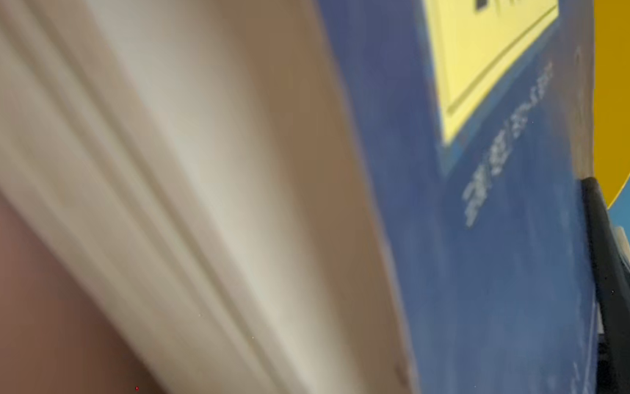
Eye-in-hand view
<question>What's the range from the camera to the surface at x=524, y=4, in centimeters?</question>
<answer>Around 8.2 centimeters.</answer>
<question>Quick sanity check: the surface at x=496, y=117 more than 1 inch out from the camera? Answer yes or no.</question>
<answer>yes</answer>
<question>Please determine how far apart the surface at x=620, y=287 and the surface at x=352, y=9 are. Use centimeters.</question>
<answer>That's roughly 13.5 centimeters.</answer>
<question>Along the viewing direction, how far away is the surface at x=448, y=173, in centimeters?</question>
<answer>Depth: 5.9 centimeters.</answer>
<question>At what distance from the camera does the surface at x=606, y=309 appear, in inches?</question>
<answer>Looks like 5.4 inches.</answer>
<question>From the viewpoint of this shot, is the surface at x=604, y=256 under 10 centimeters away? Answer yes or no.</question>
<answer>no</answer>
